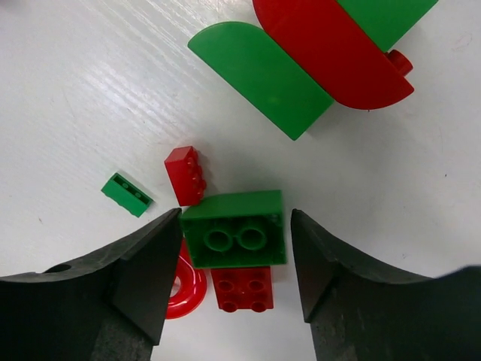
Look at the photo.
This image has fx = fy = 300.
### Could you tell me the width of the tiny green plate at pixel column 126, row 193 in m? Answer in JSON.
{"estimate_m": 0.012}

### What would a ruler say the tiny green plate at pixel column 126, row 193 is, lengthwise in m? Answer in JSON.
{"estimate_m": 0.023}

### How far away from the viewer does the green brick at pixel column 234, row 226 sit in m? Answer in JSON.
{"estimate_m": 0.133}

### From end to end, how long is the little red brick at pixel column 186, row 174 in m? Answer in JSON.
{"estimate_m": 0.028}

